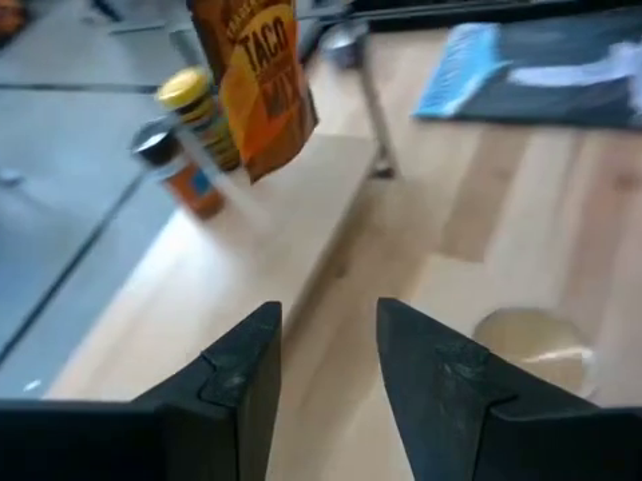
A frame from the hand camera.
Looking at the picture, what's the actual width of the lid at column 155, row 147? (Unit: centimeters) Digits only.
3.9
Need depth of the packet at column 245, row 27 from the camera. (Unit: centimeters) Digits only.
23.1
Depth of the lid at column 155, row 147 from the viewer? (Unit: centimeters) Digits only.
38.2
